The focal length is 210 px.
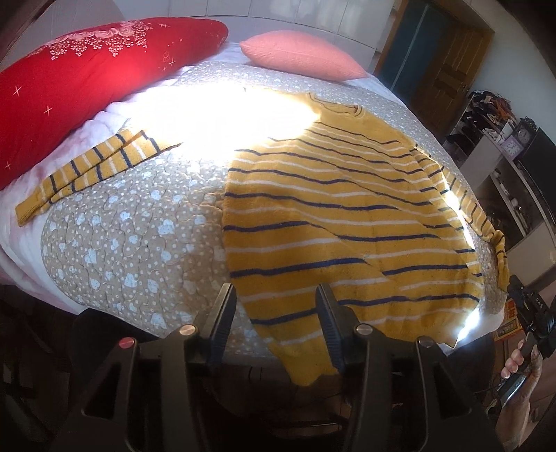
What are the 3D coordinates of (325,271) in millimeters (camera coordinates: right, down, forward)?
(43, 33, 183)

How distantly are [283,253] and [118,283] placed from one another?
0.527ft

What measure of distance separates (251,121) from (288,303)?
0.299 m

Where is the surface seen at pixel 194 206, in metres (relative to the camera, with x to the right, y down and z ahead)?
(-0.085, -0.029, 0.209)

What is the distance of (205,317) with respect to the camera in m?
0.087

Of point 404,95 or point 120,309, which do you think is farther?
point 404,95

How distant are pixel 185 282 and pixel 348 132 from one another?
1.174ft

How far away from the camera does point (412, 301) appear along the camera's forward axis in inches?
7.22

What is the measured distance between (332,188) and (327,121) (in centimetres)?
19.1

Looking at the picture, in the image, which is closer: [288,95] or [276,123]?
[276,123]

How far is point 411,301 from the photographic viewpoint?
18.3 cm

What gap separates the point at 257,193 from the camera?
222 millimetres

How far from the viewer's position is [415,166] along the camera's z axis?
319 mm

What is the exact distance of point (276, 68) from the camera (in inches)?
21.61

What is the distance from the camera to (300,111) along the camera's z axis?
1.269 feet

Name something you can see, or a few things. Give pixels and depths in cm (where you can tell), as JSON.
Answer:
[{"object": "red pillow", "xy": [80, 87]}, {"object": "quilted bed cover", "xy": [132, 236], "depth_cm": 17.4}, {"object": "yellow sweater", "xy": [347, 222], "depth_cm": 22.7}, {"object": "pink pillow", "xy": [298, 52], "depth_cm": 48.2}]

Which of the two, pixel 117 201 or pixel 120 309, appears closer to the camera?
pixel 120 309

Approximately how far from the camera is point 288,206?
0.219m
